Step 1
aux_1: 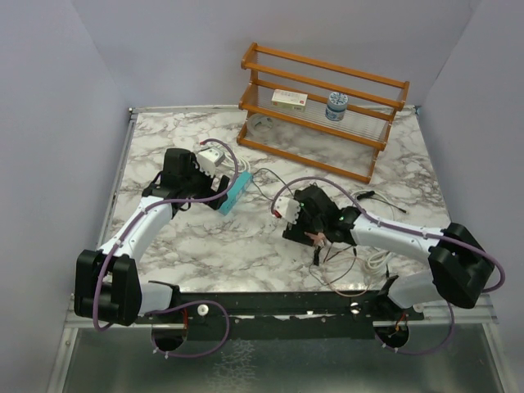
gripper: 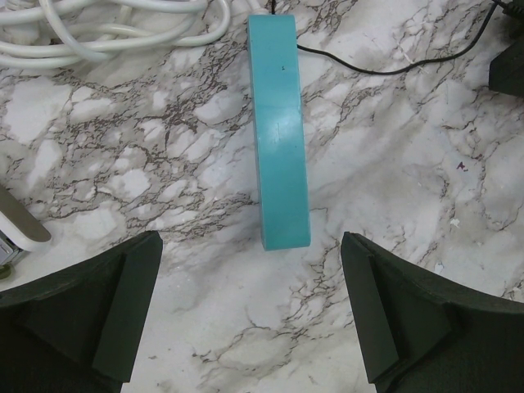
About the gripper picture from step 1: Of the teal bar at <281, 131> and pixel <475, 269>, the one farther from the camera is pixel <475, 269>.
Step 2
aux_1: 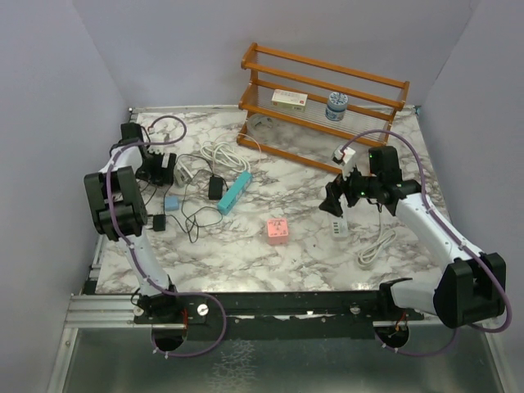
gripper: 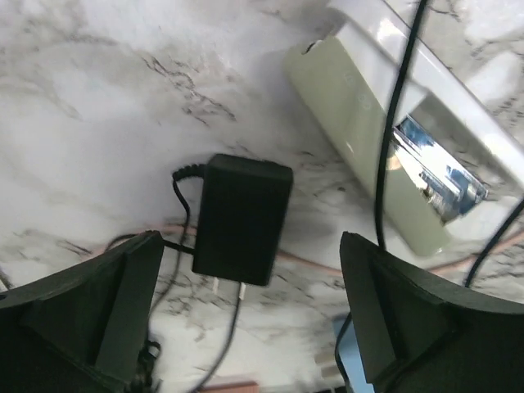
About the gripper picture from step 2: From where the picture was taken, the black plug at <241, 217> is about 132 mm away.
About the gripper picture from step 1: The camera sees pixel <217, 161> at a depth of 256 mm.
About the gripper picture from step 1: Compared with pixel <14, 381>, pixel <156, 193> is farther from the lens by 189 mm.
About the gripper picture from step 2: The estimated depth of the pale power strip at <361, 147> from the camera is 116 mm.
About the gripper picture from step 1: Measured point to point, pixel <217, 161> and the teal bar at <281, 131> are 69 mm apart.
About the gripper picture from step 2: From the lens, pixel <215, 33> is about 124 mm away.
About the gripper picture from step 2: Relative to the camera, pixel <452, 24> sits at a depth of 123 mm.
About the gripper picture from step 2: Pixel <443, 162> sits 117 mm from the camera.
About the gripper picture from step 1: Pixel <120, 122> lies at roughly 253 mm from the camera.
